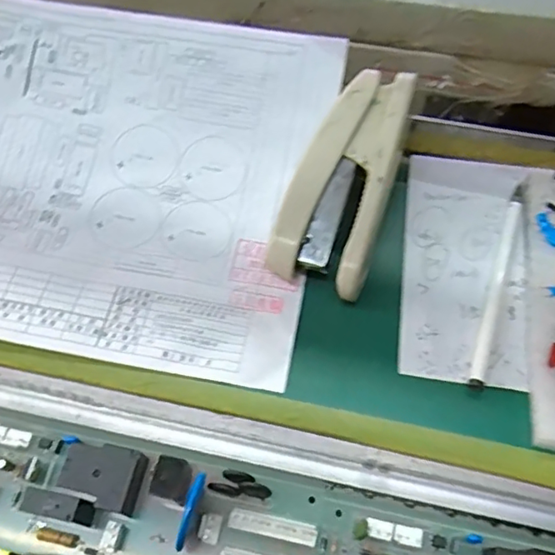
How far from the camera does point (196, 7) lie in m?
0.39

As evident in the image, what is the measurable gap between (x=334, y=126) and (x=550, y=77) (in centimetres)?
18.7

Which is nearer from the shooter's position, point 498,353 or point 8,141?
point 498,353

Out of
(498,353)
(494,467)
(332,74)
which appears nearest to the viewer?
(494,467)

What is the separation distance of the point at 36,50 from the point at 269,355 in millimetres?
232

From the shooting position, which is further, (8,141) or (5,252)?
(8,141)

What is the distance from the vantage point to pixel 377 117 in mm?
293

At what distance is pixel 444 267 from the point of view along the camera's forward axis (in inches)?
12.18

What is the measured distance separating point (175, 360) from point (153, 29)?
195mm

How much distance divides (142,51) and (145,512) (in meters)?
0.25

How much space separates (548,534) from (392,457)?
3.04 inches

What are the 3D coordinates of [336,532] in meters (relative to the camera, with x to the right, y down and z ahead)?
(0.027, 0.115, 0.258)

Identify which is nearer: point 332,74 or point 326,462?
point 326,462

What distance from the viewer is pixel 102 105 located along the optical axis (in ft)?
1.11

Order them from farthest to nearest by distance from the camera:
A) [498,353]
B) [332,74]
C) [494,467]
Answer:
[332,74] → [498,353] → [494,467]

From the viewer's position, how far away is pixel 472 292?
301 mm

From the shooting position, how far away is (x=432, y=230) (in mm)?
322

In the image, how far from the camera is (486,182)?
0.34 metres

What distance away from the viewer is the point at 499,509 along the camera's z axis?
25.8 cm

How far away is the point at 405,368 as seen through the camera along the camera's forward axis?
281mm

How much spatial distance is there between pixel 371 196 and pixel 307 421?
0.11 m

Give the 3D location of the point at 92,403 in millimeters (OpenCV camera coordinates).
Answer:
(-89, 61, 274)

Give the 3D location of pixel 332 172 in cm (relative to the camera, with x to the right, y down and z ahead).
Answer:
(2.9, -5.4, 29.5)
